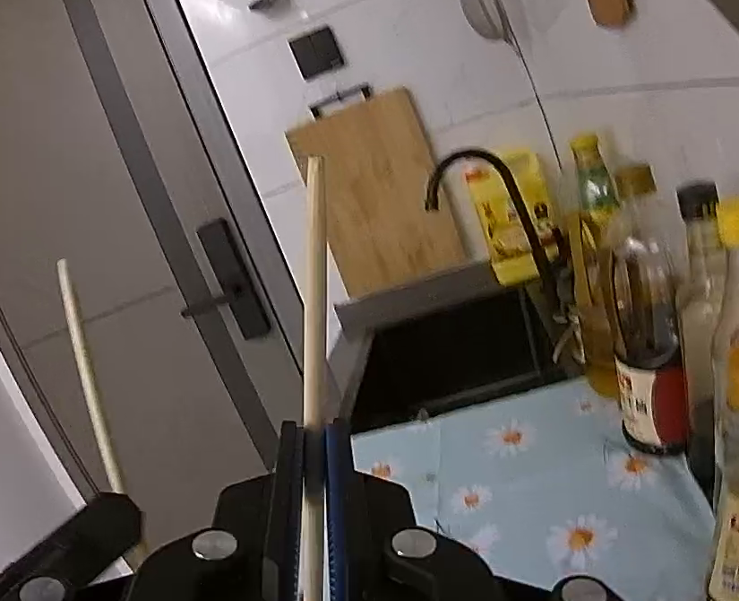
> How far away from the viewer does the black tap sit in inches? Round it. Spell it out. Write 'None' for anything that's not in the picture.
Thirty-five inches
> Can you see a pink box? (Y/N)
N
